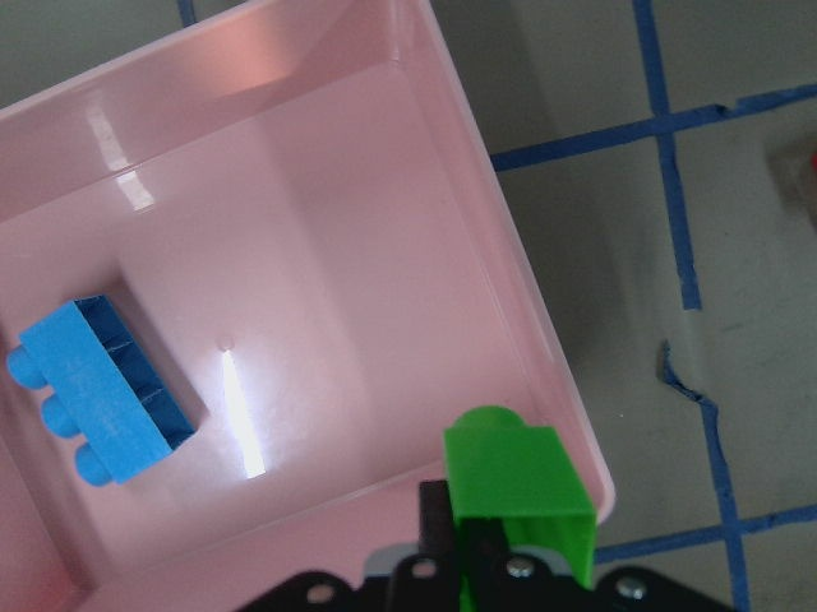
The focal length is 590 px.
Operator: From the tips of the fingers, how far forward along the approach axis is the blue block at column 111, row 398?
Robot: Approximately 14.8 cm.
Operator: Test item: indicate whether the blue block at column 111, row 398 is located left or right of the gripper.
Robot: From what I can see, left.
